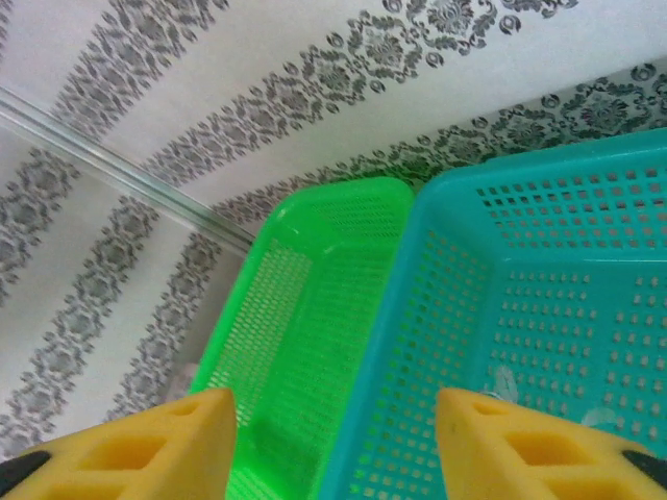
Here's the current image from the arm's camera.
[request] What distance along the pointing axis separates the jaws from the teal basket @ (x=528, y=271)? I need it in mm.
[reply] Moving straight along its axis, the tool tip reaches the level of the teal basket @ (x=528, y=271) after 258 mm.
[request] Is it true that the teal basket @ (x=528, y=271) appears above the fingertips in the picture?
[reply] Yes.
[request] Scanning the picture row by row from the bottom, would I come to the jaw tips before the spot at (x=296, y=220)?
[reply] Yes.
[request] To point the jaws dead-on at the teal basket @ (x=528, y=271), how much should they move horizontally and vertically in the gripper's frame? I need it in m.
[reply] The sideways and vertical offset from the gripper's axis to the teal basket @ (x=528, y=271) is 0.178 m to the right and 0.103 m down.
